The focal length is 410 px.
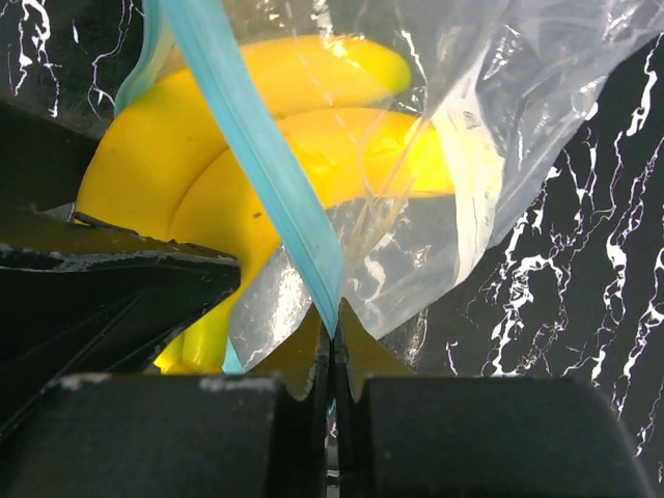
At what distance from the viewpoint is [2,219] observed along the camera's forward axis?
6.4 centimetres

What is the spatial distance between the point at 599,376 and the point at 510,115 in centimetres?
26.5

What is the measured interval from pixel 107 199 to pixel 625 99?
1.272ft

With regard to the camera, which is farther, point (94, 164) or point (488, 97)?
point (488, 97)

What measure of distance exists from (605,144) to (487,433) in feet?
1.279

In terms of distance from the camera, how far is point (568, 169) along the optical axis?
34.0 cm

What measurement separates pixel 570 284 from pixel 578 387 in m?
0.381

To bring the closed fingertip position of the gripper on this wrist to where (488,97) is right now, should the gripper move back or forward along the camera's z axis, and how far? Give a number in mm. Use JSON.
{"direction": "forward", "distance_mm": 166}

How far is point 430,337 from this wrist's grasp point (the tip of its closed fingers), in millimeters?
234

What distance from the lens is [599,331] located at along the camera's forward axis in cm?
37.8

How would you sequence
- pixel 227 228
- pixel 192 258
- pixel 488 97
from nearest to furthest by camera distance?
pixel 192 258
pixel 227 228
pixel 488 97

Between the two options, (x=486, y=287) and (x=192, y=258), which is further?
(x=486, y=287)

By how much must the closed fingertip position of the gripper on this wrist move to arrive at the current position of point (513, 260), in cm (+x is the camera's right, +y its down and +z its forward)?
(15.6, -1.3, 20.3)

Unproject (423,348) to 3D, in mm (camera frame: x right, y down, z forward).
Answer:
(78, 84, 362)

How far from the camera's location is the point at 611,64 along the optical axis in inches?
12.75

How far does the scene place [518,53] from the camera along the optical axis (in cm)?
30.9

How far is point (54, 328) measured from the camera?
79 millimetres

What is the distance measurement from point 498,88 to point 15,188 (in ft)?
1.032

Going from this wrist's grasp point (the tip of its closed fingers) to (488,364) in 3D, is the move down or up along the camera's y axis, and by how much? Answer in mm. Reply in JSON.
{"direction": "down", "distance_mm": 83}

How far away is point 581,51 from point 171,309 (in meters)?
0.362

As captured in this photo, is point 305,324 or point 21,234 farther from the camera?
point 305,324

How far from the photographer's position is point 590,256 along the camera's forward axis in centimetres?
36.0

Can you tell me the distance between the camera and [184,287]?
0.110 m

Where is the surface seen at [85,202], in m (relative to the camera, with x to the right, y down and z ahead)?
(-0.084, -0.017, 0.136)

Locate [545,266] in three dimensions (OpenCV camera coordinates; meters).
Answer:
(0.185, 0.011, 0.357)

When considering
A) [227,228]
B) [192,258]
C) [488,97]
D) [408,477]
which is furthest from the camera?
[488,97]

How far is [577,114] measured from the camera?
329 millimetres
